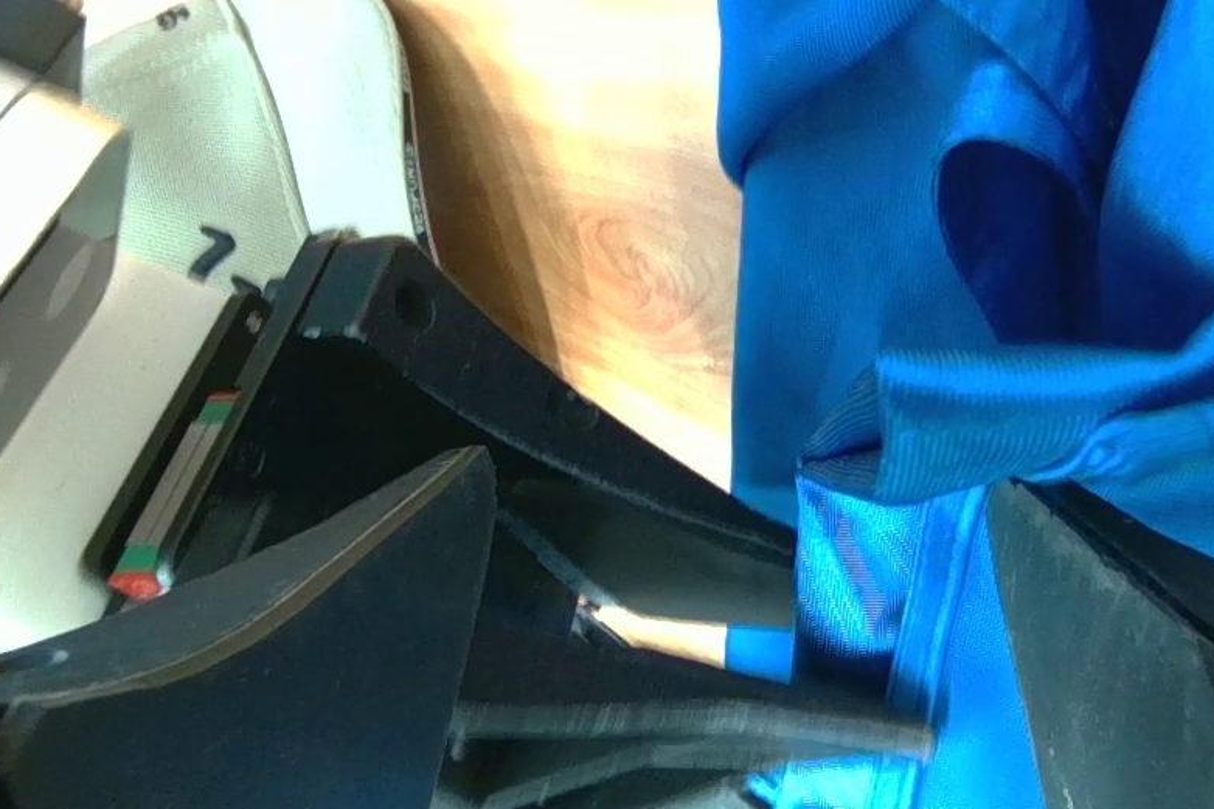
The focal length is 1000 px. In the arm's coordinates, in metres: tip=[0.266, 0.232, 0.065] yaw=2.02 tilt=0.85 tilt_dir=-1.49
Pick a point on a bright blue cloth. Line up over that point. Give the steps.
Bright blue cloth: at (1106, 106)
Spot straight below the gripper: (834, 409)
Error right in the picture: about 0.025 m
Error up in the picture: about 0.052 m
Picture right, in the arm's axes = (cos(yaw), sin(yaw)) = (cos(2.02), sin(2.02)) = (-0.434, 0.901)
Picture up, in the arm's axes = (-sin(yaw), cos(yaw)) = (-0.901, -0.434)
Move = error right * picture right + error up * picture up = 0.025 * (-0.434, 0.901) + 0.052 * (-0.901, -0.434) = (-0.058, 0.000) m
New position = tip + move = (0.266, 0.232) + (-0.058, 0.000) = (0.208, 0.232) m
Distance to move = sqrt((-0.058)^2 + 0.000^2) = 0.058 m
Lined up before the move (within 0.02 m)? 0.058 >= 0.02, so no
